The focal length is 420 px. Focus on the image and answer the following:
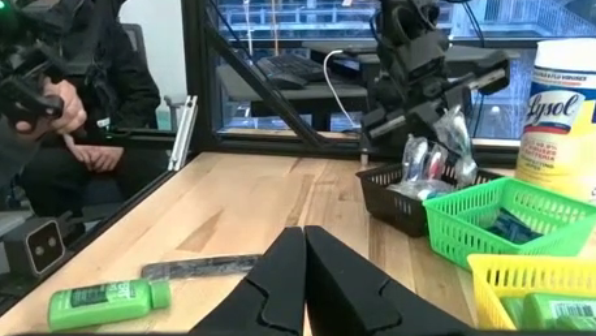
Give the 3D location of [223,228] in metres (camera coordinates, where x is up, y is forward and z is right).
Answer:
(-0.077, 0.532, -0.096)

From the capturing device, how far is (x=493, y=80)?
51.8 centimetres

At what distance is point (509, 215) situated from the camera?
1.744 feet

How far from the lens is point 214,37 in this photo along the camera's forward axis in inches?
30.49

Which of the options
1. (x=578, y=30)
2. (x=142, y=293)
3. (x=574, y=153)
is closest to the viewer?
(x=142, y=293)

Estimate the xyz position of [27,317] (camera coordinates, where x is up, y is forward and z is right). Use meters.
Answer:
(-0.136, 0.365, -0.246)

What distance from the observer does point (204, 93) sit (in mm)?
802

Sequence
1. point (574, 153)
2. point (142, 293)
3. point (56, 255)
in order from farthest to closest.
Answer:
point (574, 153) → point (56, 255) → point (142, 293)

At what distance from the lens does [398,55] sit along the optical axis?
0.518m

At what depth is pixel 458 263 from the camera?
0.453 meters

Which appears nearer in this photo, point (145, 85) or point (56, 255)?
point (56, 255)

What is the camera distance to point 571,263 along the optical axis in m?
0.364

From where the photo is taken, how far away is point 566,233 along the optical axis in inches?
16.82

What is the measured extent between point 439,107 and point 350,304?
1.532ft

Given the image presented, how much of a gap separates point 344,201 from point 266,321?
55.8 cm

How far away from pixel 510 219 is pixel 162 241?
16.47 inches

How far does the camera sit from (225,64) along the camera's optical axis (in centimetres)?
82.8

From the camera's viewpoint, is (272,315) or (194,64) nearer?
(272,315)

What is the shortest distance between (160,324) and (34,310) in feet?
0.411

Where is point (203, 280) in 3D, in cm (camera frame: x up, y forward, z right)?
(-11.5, 42.6, -9.7)

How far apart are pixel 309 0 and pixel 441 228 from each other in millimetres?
3233

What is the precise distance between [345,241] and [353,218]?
6.3 centimetres

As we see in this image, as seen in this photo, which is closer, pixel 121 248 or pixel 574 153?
pixel 121 248
